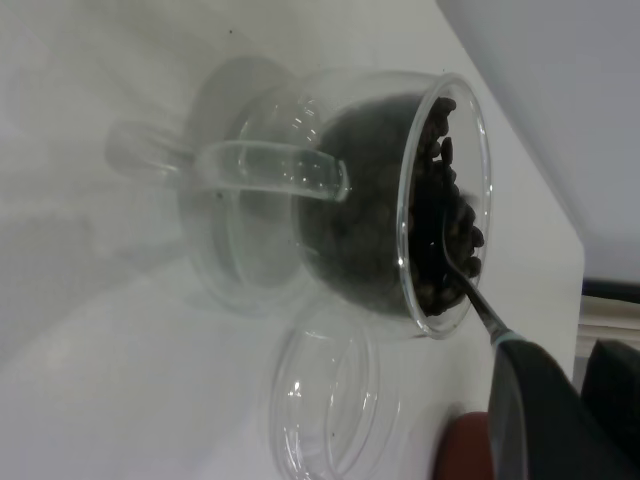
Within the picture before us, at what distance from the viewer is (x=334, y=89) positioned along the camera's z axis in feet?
0.936

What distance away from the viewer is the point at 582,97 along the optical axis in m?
0.485

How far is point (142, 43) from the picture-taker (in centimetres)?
19.3

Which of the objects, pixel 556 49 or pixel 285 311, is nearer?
pixel 285 311

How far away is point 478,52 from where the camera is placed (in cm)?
43.1

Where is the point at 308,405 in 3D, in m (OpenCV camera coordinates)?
(-0.009, 0.075, 0.290)

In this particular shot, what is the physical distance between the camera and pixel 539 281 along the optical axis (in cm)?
67.3

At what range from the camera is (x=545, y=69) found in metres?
0.449

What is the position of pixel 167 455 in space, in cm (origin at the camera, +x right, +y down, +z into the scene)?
(-5.5, 7.3, 21.5)

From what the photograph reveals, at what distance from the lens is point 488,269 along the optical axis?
1.672 feet

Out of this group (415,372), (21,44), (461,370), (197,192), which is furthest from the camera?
(461,370)

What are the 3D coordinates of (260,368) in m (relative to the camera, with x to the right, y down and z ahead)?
(-0.028, 0.051, 0.256)

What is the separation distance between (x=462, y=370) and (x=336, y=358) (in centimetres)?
19.6

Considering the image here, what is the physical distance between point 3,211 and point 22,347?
3.7cm

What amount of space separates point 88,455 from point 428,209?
130 millimetres

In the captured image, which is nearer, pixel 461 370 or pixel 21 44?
pixel 21 44

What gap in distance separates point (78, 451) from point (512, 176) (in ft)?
1.498

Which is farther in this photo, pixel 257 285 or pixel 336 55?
pixel 336 55

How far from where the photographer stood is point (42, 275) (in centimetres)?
16.9

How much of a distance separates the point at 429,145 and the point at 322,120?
86 millimetres

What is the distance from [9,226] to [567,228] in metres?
0.745

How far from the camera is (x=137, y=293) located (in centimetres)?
19.8

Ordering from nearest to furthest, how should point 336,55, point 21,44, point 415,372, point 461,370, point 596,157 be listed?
1. point 21,44
2. point 336,55
3. point 415,372
4. point 461,370
5. point 596,157
